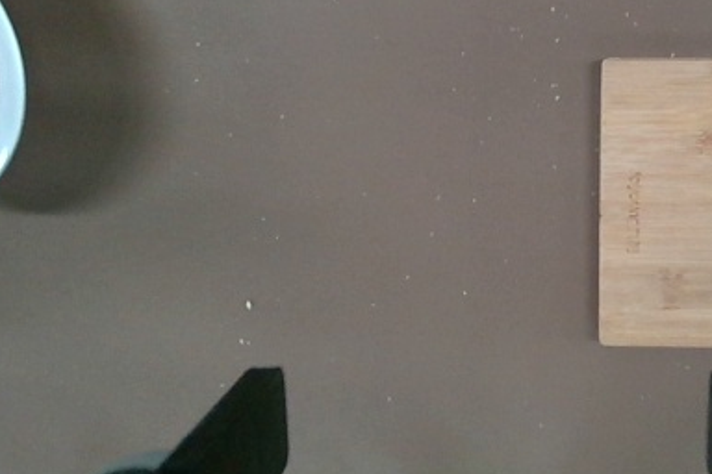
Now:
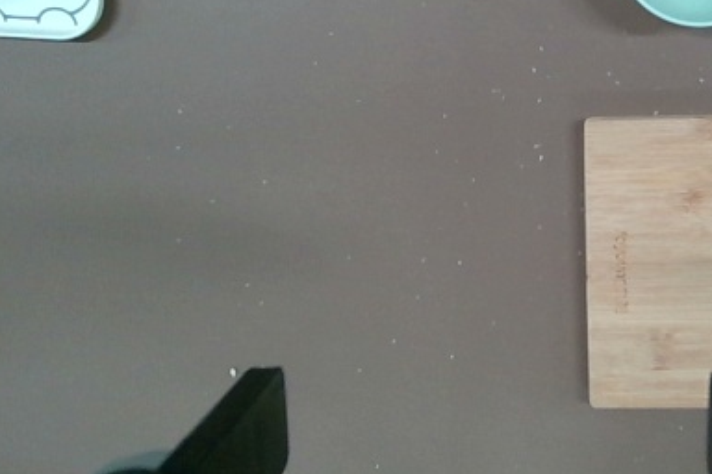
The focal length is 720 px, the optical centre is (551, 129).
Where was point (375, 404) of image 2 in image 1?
[388, 339]
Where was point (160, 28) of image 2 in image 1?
out of view
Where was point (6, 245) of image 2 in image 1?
[25, 175]
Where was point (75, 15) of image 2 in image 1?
out of view
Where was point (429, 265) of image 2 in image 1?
[443, 203]
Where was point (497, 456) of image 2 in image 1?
[507, 391]
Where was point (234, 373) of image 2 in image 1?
[249, 305]
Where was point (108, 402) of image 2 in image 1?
[125, 332]
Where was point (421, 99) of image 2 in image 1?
[440, 36]
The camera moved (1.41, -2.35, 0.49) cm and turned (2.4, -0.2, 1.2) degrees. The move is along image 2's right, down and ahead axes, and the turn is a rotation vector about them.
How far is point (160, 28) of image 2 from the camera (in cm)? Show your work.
Match in image 1: out of view, so can't triangulate
Estimated depth: about 55.3 cm
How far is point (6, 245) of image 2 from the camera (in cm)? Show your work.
Match in image 1: (25, 175)
Lens distortion: too large to triangulate
Estimated depth: about 59.1 cm
